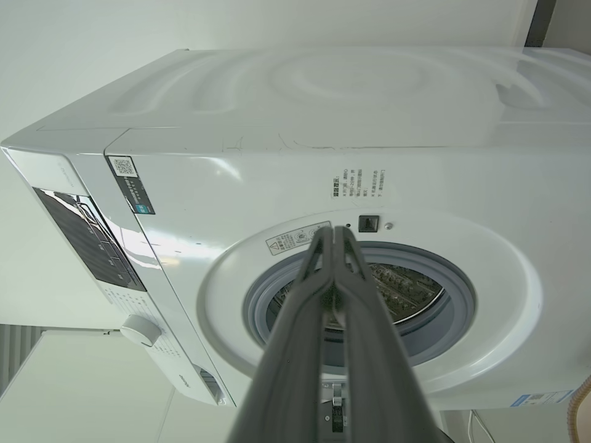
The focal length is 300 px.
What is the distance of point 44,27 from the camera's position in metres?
0.738

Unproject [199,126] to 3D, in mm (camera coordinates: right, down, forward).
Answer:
(-94, -94, 310)

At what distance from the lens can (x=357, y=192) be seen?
0.278m

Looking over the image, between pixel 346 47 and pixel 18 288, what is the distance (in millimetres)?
1643

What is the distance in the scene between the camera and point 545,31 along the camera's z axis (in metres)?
0.636

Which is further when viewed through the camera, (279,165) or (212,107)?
(212,107)

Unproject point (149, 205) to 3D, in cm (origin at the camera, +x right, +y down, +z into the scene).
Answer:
(-14.2, -1.6, 31.4)

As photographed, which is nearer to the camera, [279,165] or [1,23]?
[279,165]

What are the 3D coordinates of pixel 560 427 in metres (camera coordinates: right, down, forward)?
(0.597, 0.471, 0.603)

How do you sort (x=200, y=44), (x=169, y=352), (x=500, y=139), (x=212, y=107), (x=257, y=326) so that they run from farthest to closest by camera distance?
(x=200, y=44), (x=169, y=352), (x=257, y=326), (x=212, y=107), (x=500, y=139)

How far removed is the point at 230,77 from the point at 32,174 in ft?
0.902

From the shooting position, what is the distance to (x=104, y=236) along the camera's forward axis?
1.167 ft

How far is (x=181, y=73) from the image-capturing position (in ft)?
1.573

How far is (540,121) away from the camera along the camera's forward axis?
0.895 ft

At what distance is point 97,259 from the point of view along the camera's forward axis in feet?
1.285

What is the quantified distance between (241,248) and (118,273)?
0.545ft

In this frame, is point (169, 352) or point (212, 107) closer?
point (212, 107)

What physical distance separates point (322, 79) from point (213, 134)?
0.221 m

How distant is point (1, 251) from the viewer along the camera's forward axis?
1.258 metres

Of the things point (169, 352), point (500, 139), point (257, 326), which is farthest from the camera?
point (169, 352)

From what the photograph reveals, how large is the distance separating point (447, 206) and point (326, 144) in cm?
13.1

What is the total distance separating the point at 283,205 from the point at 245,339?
30.0 cm

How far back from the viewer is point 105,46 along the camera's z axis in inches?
29.69
